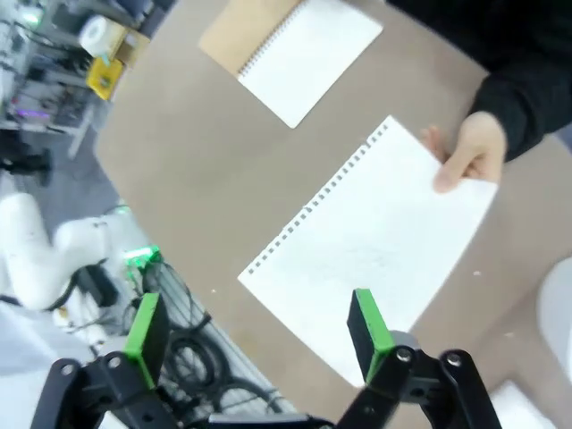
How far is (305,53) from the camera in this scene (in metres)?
0.46

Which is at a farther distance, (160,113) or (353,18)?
(160,113)

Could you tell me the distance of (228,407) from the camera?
74.3 centimetres

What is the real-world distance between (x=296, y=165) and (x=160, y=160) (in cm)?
28.9

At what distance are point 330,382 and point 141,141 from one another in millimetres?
582

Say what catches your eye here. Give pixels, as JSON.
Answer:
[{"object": "paper", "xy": [375, 241]}]

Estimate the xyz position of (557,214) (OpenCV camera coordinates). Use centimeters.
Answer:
(35.6, -1.0, 32.1)

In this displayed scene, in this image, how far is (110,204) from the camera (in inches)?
78.67

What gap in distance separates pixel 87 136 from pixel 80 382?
2.59 m

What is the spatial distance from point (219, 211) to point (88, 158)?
213.1 centimetres

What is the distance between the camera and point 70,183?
2.22 metres

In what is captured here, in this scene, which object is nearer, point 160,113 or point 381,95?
point 381,95

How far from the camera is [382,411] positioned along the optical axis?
73mm

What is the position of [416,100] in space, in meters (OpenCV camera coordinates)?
(0.176, -0.165, 0.395)

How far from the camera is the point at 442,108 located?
1.250ft

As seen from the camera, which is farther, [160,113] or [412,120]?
[160,113]

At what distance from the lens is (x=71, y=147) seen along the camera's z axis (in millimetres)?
2213

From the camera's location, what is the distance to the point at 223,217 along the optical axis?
53.8 centimetres
